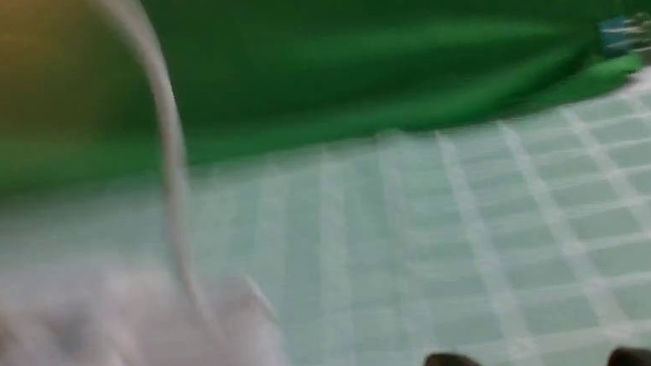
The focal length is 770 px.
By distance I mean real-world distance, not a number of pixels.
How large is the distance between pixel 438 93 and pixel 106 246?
0.990ft

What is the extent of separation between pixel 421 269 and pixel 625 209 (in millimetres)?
130

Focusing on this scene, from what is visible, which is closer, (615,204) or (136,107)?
(615,204)

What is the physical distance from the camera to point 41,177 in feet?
2.216

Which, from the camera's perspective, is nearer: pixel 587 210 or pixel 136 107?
pixel 587 210

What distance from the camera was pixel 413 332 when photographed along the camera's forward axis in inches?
17.02

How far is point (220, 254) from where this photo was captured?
0.554 meters

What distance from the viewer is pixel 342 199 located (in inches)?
23.01

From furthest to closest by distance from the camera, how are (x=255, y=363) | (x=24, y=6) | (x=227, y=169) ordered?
(x=227, y=169) → (x=24, y=6) → (x=255, y=363)

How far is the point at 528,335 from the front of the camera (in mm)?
411

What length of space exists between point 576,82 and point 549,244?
21.5 centimetres

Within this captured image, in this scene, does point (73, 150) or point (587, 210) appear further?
point (73, 150)

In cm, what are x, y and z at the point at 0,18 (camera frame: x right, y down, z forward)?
(-26.4, -13.5, 61.0)

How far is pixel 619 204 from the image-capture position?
0.499 m

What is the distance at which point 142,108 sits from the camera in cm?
65.5

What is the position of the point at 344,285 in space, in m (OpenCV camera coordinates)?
(0.012, 0.065, 0.486)

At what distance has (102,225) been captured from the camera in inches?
25.28

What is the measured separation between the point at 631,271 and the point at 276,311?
20.4 centimetres

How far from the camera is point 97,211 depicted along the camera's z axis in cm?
66.4

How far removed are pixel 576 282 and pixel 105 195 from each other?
42.2 centimetres

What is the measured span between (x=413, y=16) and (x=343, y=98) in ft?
0.284

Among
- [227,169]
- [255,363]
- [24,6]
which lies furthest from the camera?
[227,169]

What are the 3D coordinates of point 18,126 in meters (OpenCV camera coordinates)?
(-0.268, -0.050, 0.654)
